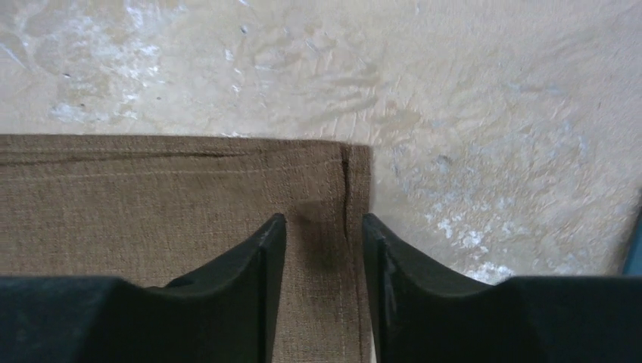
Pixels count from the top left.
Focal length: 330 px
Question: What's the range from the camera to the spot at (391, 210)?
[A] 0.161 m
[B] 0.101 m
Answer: A

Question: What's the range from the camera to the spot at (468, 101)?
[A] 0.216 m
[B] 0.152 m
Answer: B

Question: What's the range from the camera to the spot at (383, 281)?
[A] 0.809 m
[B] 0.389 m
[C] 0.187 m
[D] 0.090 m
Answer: D

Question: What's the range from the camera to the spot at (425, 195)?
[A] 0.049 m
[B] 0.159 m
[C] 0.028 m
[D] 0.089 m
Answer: B

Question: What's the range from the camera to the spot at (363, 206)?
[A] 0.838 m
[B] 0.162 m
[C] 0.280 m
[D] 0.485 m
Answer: B

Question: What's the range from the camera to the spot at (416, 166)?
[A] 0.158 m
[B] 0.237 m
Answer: A

